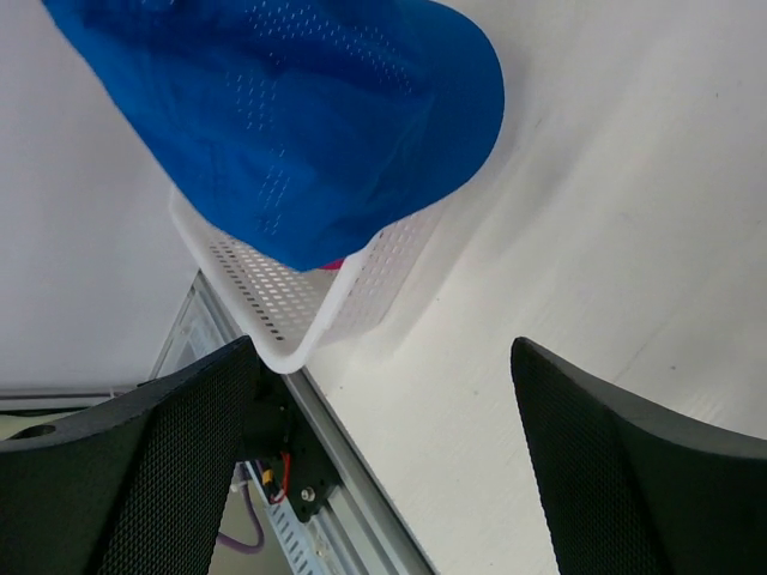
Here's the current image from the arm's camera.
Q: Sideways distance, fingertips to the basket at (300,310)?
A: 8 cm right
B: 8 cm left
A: B
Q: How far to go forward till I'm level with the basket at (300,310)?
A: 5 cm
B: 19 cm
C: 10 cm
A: B
